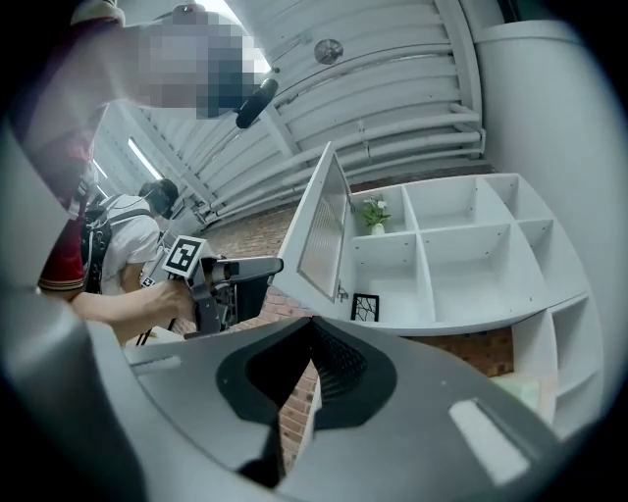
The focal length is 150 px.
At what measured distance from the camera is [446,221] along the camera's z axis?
2.182 ft

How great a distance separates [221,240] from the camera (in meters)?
2.01

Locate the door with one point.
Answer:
(320, 220)

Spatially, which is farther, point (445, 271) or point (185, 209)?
point (185, 209)

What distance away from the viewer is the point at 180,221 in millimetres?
2729

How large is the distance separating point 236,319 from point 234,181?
8.010 ft

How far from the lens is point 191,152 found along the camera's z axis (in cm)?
163.9

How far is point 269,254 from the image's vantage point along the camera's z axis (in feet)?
4.22

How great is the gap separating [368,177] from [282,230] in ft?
3.24

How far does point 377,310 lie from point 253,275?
57.5cm

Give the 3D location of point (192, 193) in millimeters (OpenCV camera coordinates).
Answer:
(-2418, -1081, 2355)

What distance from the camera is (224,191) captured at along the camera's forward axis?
2.24 meters

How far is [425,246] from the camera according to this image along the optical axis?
515 millimetres

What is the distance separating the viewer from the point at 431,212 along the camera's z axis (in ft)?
2.31

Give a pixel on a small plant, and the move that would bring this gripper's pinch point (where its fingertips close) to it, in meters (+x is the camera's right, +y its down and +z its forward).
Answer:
[373,210], offset (0.314, -0.252, 0.630)

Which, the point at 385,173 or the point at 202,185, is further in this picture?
the point at 202,185

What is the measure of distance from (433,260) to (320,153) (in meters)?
1.18

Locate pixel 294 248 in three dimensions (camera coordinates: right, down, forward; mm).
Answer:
(-40, 1, 298)

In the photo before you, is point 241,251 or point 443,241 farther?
point 241,251
